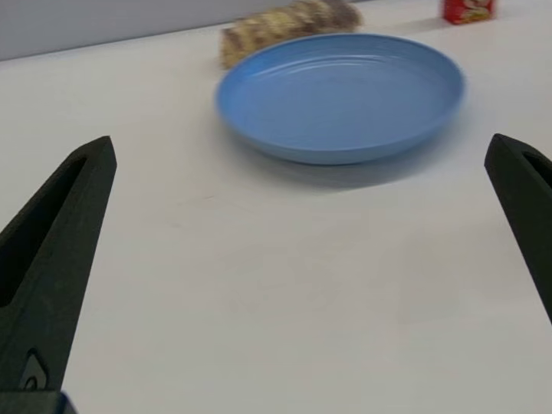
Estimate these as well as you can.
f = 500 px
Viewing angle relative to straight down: 50 degrees
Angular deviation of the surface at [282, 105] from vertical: 89 degrees
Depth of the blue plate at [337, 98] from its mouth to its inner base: 2.0 cm
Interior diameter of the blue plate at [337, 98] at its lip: 19.1 cm
